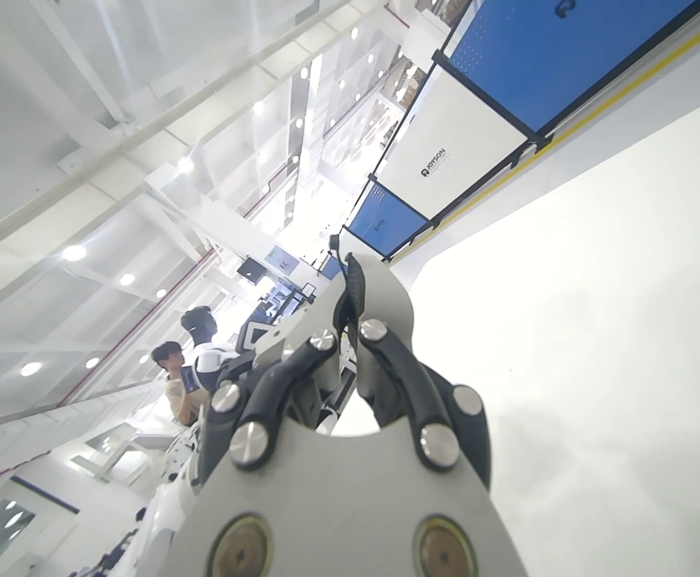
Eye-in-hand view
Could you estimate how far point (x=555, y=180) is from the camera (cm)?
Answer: It's roughly 157.8 cm from the lens.
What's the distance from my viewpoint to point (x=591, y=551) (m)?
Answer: Point (x=591, y=551) sits about 0.141 m away.
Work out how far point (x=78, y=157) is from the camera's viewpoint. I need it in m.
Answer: Around 4.481 m.
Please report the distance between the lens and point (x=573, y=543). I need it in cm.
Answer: Depth: 14.9 cm.
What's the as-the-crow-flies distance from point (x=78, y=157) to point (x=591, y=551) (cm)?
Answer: Approximately 723.2 cm.
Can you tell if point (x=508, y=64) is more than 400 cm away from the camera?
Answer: no
